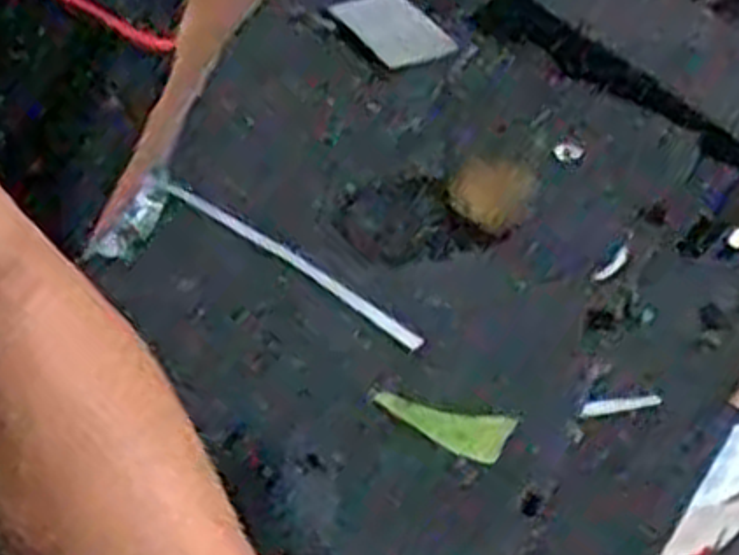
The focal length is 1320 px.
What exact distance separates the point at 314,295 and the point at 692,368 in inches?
8.58

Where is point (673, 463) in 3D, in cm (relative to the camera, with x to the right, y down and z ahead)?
(16.3, 10.0, 70.4)

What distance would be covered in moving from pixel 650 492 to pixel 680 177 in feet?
0.75

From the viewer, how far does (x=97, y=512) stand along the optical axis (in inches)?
13.35

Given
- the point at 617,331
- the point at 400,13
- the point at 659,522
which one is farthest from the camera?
the point at 400,13

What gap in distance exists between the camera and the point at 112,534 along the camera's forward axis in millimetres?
337

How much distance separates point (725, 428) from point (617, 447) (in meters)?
0.06

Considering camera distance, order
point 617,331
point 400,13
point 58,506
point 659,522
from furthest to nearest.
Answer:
point 400,13 → point 617,331 → point 659,522 → point 58,506

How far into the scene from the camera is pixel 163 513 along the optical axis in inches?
13.52

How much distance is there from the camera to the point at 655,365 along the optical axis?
744 mm

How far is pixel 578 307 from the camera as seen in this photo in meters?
0.78

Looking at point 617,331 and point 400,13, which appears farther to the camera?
point 400,13

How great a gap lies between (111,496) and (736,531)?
16.90 inches

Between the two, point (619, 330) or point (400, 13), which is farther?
point (400, 13)

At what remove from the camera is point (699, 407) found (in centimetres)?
72.0

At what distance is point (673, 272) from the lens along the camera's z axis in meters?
0.79

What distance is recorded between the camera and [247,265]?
75.9 centimetres

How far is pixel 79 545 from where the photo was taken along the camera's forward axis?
335 millimetres

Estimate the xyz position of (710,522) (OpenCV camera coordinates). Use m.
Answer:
(0.176, 0.127, 0.676)

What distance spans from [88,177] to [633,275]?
17.90 inches

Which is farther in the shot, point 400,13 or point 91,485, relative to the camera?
point 400,13

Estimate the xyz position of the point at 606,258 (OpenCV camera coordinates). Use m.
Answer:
(0.144, -0.011, 0.801)

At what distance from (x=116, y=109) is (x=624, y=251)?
454mm
